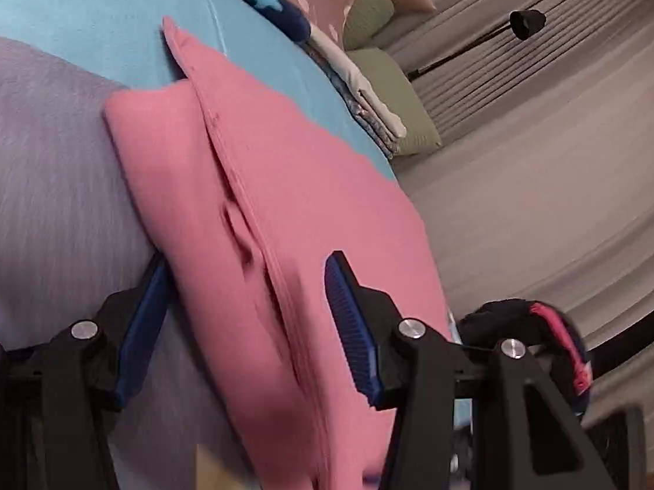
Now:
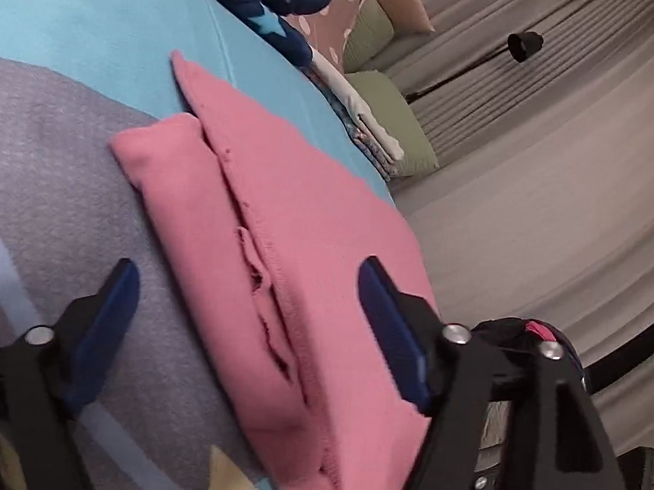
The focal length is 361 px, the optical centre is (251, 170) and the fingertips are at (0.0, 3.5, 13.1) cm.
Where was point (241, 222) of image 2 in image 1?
[229, 196]
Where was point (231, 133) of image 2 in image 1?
[221, 107]
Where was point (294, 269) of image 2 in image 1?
[291, 251]
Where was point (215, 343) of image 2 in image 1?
[206, 331]
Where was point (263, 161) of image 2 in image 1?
[256, 136]
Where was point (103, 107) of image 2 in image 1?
[78, 80]
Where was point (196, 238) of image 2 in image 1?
[182, 211]
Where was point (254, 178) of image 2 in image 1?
[247, 154]
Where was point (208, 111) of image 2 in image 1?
[198, 79]
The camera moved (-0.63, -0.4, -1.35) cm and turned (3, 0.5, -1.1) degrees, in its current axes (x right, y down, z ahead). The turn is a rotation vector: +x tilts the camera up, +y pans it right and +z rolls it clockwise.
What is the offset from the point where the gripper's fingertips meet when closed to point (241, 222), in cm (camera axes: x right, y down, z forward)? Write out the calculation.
In image 1: (229, 196)
Lens distortion: small
With the camera's turn undone = (229, 196) rotated by (-3, -0.5, 1.1) degrees = (225, 215)
Disparity in x = 225 - 241 = -16 px
Pixels from centre = 225 - 251 = -26 px
Depth = (focal length · move right - pixels from centre · move ahead) / disparity = (361 · (-0.63) - (-26) · (-1.35)) / (-16) = (-227.43 - 35.1) / (-16) = -262.53 / (-16) = 16.4 cm
Right of the camera = (x - centre x) · depth / focal length = (241 - 251) · 16.4 / 361 = -0.5 cm
Down from the camera = (y - centre y) · depth / focal length = (222 - 170) · 16.4 / 361 = 2.4 cm
From the fingertips = (right, down, depth) - fingertips = (-0.5, 2.4, 16.4) - (0.0, 3.5, 13.1) = (-0.5, -1.1, 3.3) cm
Is that point where the fingertips would close? no
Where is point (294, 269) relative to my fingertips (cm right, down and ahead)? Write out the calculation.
In image 1: (291, 251)
Lens distortion: too large to triangulate
Estimated depth ≈ 16.2 cm
Right of the camera ≈ 2.0 cm
Down from the camera ≈ 4.6 cm
From the fingertips = (right, down, depth) - fingertips = (2.0, 4.6, 16.2) - (0.0, 3.5, 13.1) = (2.0, 1.1, 3.1) cm
Is that point where the fingertips would close? no
